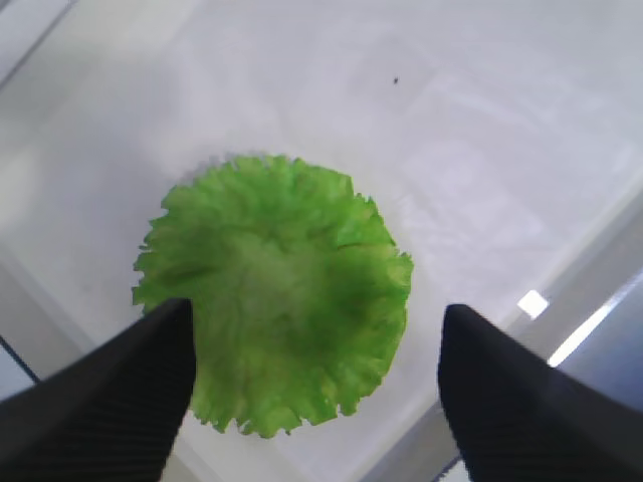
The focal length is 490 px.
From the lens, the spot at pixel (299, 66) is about 22.9 cm away.
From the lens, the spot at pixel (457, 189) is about 21.7 cm away.
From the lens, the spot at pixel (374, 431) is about 21.8 cm away.
